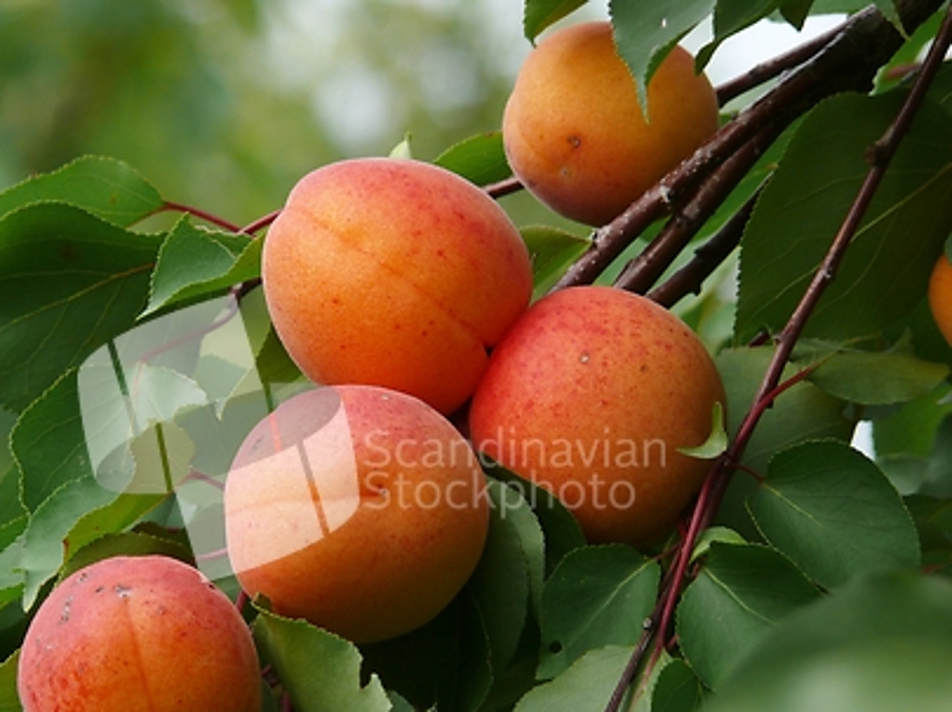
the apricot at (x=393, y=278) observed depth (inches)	14
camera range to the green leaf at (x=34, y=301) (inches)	15
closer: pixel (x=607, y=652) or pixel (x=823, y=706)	pixel (x=823, y=706)
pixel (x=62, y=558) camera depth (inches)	14
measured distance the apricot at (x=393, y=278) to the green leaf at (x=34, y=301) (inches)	3
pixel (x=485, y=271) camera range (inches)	14
